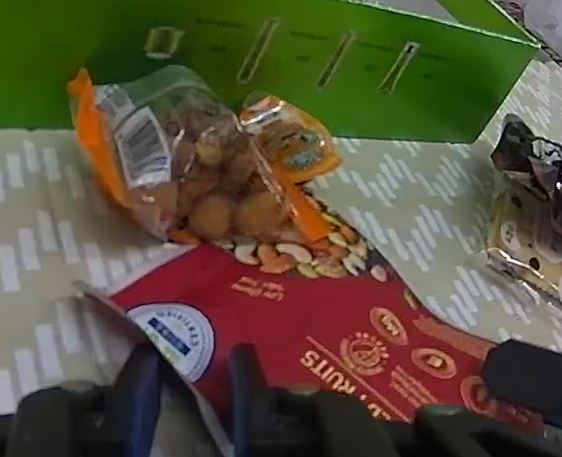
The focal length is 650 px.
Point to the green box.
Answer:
(202, 60)

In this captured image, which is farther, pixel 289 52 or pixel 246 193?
pixel 289 52

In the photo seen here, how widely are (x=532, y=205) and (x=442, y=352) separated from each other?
126 mm

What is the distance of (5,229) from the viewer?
18.0cm

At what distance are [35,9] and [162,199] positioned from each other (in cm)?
7.1

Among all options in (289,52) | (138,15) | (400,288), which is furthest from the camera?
(289,52)

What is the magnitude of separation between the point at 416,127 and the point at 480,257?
0.076 metres

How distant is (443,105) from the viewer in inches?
12.15

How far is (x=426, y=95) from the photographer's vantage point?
0.297 m

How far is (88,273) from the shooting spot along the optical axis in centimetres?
18.2

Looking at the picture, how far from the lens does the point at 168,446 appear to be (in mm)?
156

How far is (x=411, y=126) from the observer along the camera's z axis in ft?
1.023

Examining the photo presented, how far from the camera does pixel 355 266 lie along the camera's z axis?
216mm

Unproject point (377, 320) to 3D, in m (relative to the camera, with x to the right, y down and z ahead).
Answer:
(0.031, 0.029, 0.202)

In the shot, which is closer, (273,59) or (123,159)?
(123,159)

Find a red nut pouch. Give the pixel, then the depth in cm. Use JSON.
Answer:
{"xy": [340, 320], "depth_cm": 19.7}

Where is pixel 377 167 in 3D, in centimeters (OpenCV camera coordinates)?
(4.4, -2.7, 29.0)

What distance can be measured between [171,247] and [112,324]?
0.121ft

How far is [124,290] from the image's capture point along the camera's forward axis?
18.0 centimetres
